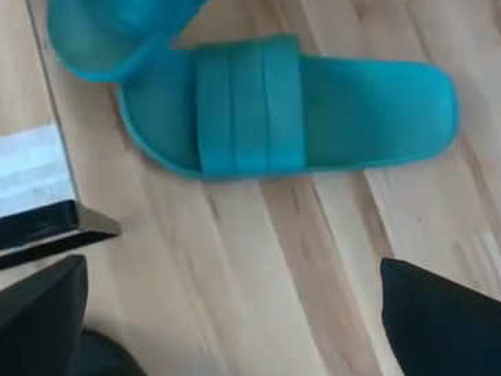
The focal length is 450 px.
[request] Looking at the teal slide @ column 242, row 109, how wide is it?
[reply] 98 mm.
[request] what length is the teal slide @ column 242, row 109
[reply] 260 mm.
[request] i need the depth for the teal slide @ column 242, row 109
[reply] 313 mm.
